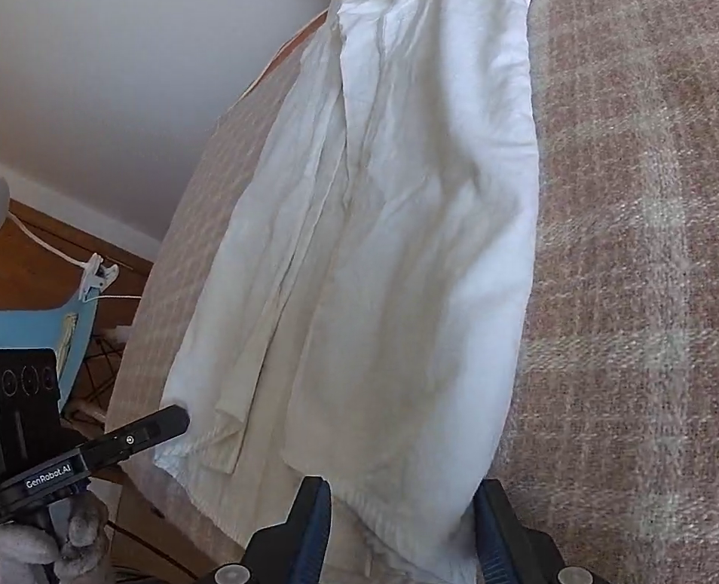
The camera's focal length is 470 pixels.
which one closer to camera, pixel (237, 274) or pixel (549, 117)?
pixel (549, 117)
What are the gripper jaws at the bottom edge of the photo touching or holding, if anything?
The jaws are around the lower end of the white cloth, and at least one of them seems to be touching it.
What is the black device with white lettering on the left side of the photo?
It looks like another gripper, labelled GenRobot.AI, with a gloved hand beside it.
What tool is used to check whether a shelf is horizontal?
A spirit level
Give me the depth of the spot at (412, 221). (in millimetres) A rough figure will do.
174 mm
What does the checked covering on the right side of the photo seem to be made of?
It seems to be made of a woven, woolly fabric.
